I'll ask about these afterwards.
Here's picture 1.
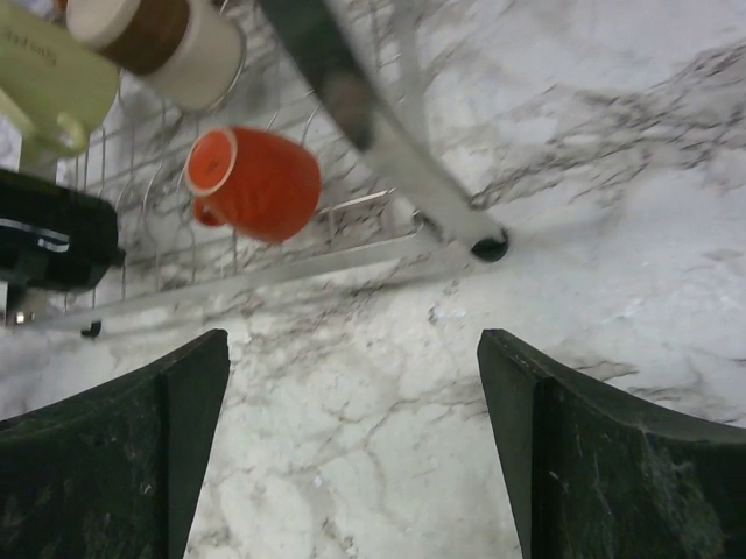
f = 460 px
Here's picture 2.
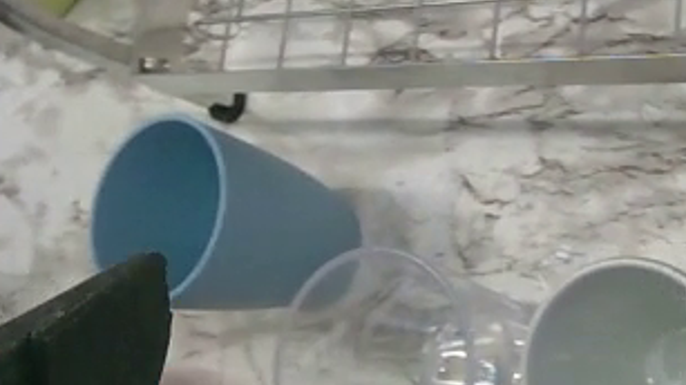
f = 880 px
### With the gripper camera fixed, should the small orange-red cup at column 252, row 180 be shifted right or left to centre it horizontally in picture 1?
right

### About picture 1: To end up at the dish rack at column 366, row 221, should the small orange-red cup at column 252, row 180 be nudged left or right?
right

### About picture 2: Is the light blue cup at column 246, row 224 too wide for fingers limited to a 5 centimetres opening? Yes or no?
yes

